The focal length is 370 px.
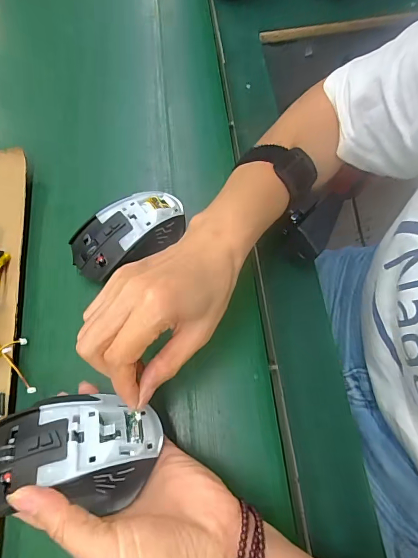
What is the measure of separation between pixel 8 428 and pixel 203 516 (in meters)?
0.143

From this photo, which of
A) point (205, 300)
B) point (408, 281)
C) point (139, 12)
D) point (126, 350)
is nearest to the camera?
point (126, 350)

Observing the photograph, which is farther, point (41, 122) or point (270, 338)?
point (41, 122)

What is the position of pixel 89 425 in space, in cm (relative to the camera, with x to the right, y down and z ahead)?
(-7.9, 9.5, 24.1)

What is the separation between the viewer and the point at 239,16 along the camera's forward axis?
47.8 cm

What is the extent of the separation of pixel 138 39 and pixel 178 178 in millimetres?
476

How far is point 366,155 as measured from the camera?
317mm

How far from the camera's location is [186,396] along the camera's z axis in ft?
1.037

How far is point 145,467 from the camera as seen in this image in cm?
24.3

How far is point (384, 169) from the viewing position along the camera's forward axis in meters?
0.326

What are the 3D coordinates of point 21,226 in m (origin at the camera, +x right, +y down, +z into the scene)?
(-0.195, -0.055, 0.369)

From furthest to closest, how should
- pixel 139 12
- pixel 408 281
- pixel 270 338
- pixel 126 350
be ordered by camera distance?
pixel 139 12
pixel 270 338
pixel 408 281
pixel 126 350

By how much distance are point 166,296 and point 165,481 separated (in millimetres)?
124

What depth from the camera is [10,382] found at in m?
0.313

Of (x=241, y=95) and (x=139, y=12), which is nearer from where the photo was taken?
(x=241, y=95)

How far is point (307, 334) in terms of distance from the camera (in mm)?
334

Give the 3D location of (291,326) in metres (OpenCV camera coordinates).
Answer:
(0.072, 0.042, 0.338)

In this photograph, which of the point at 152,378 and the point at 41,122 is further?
the point at 41,122

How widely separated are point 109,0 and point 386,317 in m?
0.679

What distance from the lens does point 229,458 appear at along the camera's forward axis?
29.7cm

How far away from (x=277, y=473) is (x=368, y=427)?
17.0 cm

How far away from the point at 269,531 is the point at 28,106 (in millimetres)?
925

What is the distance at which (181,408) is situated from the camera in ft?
1.027
